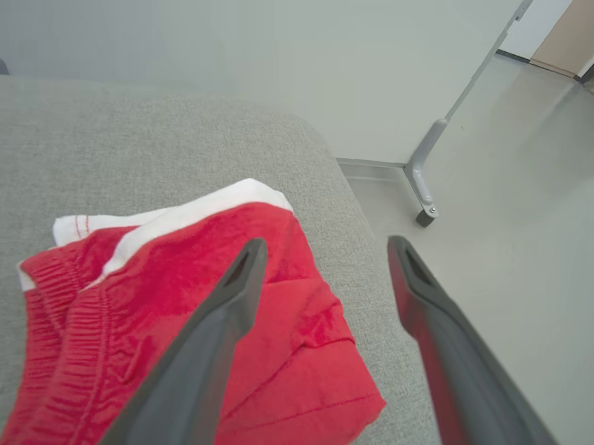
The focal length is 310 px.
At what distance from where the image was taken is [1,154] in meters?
0.22

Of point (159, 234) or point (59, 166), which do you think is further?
point (59, 166)

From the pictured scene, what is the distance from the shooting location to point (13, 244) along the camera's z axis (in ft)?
0.61

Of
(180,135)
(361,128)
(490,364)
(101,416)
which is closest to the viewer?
(490,364)

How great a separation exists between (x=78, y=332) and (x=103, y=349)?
14 millimetres

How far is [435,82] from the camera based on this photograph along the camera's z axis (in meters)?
0.71

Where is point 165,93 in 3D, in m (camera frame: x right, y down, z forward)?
(-0.144, -0.142, 0.342)

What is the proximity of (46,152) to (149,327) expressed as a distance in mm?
187

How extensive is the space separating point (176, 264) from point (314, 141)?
25.5 centimetres

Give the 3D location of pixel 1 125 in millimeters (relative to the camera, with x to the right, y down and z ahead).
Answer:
(-231, -76, 243)

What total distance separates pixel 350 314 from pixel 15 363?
18.7 centimetres

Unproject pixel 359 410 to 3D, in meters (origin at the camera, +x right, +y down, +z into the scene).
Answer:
(0.032, 0.095, 0.153)

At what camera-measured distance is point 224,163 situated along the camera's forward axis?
286mm

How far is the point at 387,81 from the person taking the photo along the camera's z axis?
0.69m

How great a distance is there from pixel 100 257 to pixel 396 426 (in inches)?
7.52

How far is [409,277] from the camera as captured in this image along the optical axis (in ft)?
0.28

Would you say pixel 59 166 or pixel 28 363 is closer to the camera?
pixel 28 363

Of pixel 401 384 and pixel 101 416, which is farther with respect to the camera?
pixel 401 384

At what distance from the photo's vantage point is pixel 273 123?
1.202 feet

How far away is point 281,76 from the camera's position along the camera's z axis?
0.63 meters

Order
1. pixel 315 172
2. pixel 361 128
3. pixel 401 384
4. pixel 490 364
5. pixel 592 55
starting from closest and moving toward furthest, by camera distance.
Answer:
1. pixel 490 364
2. pixel 401 384
3. pixel 315 172
4. pixel 361 128
5. pixel 592 55

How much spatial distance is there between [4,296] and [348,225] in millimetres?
238

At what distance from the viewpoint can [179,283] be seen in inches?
6.16
